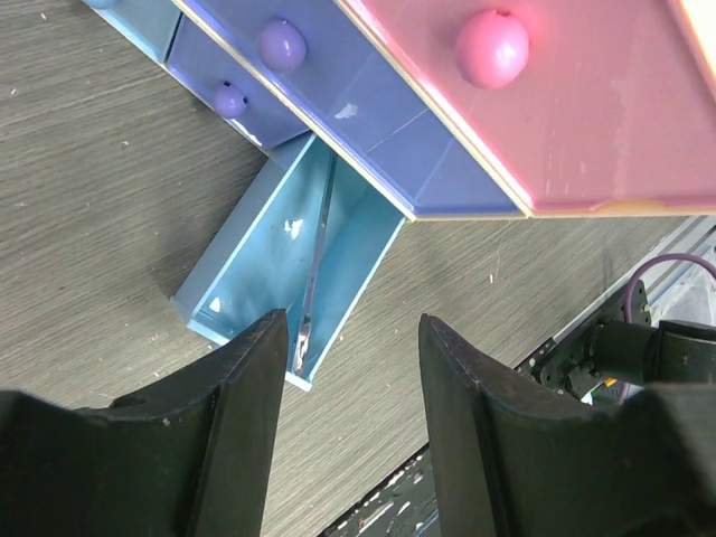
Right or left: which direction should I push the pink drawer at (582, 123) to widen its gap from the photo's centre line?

right

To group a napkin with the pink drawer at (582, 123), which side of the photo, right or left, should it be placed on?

right

